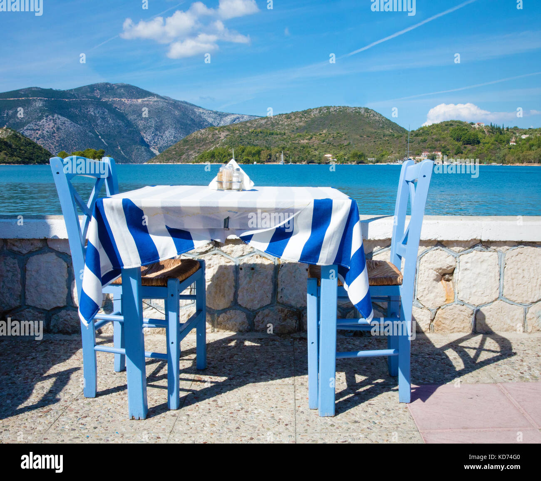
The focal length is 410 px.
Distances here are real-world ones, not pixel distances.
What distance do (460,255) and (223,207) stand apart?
1.85m

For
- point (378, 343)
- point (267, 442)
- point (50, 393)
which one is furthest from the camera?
point (378, 343)

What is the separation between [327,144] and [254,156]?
29.5 ft

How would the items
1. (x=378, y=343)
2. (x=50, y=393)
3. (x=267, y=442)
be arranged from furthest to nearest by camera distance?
(x=378, y=343)
(x=50, y=393)
(x=267, y=442)

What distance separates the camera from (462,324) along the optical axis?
2889 mm

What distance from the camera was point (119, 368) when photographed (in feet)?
7.67

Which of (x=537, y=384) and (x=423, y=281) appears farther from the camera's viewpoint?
(x=423, y=281)

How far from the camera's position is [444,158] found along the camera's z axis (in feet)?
114

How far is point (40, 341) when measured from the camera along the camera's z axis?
2762mm

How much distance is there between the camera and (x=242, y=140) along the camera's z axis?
160 feet

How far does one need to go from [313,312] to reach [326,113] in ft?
183

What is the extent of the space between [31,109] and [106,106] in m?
13.6

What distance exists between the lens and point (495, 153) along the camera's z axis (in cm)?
4228

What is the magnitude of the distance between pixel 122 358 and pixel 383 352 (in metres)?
1.47

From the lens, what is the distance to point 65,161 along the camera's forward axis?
1812 millimetres

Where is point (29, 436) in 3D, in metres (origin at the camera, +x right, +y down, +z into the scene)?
(-1.00, 0.81, 1.70)

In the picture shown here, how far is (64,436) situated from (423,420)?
154cm

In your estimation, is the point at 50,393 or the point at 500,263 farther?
the point at 500,263

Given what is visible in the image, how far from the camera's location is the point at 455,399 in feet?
6.67

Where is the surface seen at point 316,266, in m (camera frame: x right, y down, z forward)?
(0.23, 0.13, 2.03)

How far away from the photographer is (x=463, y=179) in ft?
138

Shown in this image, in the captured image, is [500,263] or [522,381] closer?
[522,381]

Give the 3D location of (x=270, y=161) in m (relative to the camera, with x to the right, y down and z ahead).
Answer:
(-0.02, -8.73, 45.06)
